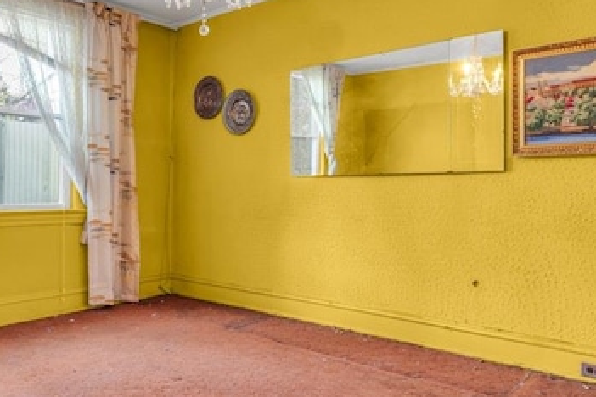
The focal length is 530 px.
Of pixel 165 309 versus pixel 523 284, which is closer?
pixel 523 284

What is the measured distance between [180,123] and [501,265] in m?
3.10

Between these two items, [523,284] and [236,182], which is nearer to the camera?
[523,284]

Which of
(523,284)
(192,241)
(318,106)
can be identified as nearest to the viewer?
(523,284)

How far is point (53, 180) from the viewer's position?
422 centimetres

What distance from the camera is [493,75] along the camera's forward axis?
334 centimetres

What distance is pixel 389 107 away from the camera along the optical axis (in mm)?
3783

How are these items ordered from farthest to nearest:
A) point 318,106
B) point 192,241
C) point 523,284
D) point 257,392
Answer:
point 192,241 > point 318,106 > point 523,284 > point 257,392

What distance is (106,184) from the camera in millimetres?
4349

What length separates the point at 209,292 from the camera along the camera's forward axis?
484cm

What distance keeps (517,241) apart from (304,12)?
228 centimetres

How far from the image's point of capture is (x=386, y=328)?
3819 millimetres

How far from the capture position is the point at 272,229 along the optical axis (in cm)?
443

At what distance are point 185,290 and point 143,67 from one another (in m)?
2.15

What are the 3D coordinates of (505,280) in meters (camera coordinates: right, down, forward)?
(1.22, 0.49, 3.36)

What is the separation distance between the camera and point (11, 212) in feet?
12.7

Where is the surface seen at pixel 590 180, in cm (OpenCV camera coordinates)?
(157, -10, 309)

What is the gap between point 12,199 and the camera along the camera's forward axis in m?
3.94

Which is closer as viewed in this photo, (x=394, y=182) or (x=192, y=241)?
(x=394, y=182)

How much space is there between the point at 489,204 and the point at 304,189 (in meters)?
1.39

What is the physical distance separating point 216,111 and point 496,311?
2783mm

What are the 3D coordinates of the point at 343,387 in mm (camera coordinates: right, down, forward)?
(231, 1009, 2911)

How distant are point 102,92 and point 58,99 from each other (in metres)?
0.37
